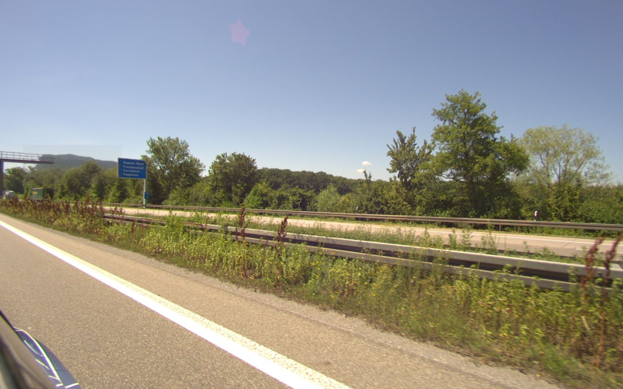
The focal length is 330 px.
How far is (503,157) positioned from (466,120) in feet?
12.4

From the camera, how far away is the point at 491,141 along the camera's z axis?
999 inches

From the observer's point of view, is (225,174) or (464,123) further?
(225,174)

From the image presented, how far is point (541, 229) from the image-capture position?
20.6 meters

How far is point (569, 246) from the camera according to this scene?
1222cm

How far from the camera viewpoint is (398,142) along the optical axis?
109 ft

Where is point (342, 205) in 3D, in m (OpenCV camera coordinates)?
(3.06, 1.07, 32.72)

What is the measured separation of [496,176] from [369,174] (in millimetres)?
10137

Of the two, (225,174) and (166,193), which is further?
(166,193)

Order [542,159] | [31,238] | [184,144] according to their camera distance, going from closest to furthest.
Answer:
[31,238] → [542,159] → [184,144]

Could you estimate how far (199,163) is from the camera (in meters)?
64.7

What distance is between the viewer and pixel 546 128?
1034 inches

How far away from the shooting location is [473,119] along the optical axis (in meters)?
24.7

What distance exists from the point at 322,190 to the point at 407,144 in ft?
37.8

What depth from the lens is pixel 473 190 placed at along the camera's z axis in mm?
24831

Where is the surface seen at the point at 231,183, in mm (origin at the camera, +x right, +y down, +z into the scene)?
(-11553, -1602, 47278)

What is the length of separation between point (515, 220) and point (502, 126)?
840cm

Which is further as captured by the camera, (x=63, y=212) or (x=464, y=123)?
(x=464, y=123)

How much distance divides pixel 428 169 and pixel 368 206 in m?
6.12

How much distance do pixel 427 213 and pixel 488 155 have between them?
6.05 meters

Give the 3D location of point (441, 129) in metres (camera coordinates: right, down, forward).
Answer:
(9.73, -4.77, 24.75)

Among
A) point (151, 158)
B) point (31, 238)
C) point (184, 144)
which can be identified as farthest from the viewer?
point (184, 144)

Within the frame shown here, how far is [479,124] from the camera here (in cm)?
2377
